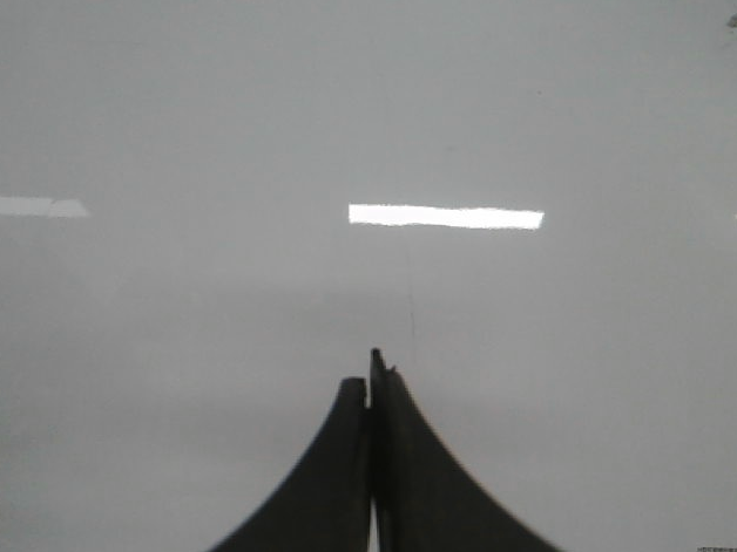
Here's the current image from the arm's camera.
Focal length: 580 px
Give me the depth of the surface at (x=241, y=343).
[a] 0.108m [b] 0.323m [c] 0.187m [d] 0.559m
[b] 0.323m
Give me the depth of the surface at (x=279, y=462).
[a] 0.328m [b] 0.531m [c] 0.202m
[a] 0.328m
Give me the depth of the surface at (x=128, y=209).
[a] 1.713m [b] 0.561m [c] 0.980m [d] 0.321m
[d] 0.321m
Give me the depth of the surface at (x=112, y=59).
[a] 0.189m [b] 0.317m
[b] 0.317m
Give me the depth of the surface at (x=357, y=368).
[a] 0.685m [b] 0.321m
[b] 0.321m
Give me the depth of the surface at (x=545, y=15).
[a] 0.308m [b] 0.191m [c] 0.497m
[a] 0.308m
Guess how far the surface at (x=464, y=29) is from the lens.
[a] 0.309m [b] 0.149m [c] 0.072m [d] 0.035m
[a] 0.309m
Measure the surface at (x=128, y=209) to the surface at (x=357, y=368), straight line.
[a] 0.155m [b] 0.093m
[a] 0.155m
